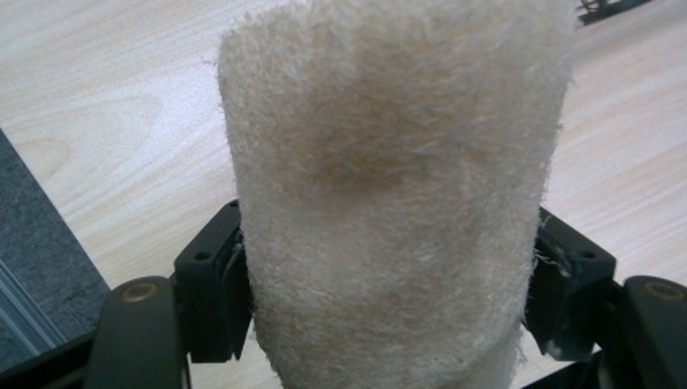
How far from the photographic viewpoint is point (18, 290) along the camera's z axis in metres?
0.862

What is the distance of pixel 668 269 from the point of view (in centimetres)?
22.5

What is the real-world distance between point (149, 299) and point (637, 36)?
25.6cm

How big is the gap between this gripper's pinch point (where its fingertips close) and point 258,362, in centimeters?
14.4

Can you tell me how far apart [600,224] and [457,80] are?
0.756 feet

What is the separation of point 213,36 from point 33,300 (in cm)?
105.4

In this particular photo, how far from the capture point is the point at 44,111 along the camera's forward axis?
167 millimetres

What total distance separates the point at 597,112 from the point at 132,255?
0.878 ft

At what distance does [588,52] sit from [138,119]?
0.783 ft

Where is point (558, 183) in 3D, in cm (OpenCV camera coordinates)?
(12.5, -0.6, 20.4)

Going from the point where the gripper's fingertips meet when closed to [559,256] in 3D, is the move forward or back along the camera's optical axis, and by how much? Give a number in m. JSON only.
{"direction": "back", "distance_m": 0.044}

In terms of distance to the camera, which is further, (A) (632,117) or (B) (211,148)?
(A) (632,117)

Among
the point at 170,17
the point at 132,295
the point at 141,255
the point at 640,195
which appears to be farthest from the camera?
the point at 640,195

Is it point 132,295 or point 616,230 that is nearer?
point 132,295

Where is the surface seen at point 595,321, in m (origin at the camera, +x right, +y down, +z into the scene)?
(0.050, 0.025, 0.069)

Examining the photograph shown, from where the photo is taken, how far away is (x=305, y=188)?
0.043m

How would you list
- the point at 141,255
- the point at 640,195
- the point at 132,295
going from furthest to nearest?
the point at 640,195
the point at 141,255
the point at 132,295

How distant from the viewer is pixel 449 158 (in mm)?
40

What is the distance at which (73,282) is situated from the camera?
863mm

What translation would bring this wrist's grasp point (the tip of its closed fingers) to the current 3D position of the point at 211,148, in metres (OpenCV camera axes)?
(-0.077, -0.031, 0.065)

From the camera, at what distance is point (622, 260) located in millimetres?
219

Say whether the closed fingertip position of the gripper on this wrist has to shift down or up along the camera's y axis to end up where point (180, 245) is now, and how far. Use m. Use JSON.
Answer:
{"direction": "down", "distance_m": 0.020}

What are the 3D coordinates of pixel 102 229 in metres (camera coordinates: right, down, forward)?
(-0.125, 0.018, 0.181)

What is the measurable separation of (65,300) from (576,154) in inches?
43.48

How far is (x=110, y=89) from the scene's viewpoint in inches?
6.61

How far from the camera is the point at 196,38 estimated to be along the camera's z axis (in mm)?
168
